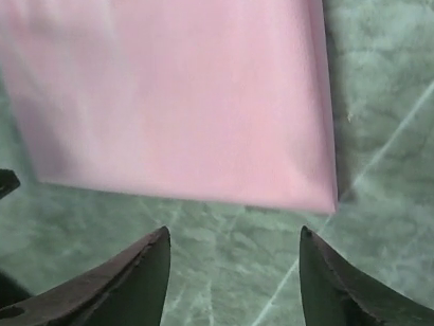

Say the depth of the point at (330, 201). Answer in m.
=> Roughly 0.18 meters.
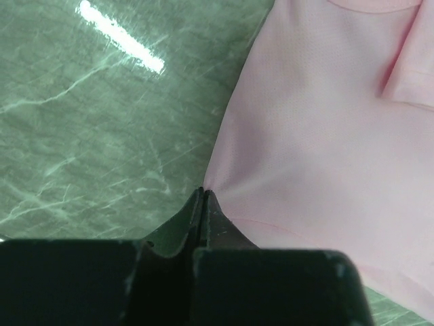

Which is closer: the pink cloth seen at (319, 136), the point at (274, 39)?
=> The point at (274, 39).
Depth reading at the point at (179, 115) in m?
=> Roughly 0.16 meters.
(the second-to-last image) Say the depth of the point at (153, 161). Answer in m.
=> Roughly 0.24 meters.
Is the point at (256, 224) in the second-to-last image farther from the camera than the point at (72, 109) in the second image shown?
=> Yes.
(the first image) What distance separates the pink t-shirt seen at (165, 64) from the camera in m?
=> Roughly 0.22 meters.
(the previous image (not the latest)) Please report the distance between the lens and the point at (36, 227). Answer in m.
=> Roughly 0.39 meters.
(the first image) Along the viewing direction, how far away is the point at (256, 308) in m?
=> Roughly 0.24 meters.
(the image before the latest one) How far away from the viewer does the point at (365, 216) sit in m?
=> Roughly 0.18 meters.
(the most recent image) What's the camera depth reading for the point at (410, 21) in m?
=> Roughly 0.14 meters.
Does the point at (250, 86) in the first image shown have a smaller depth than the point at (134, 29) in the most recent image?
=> No.
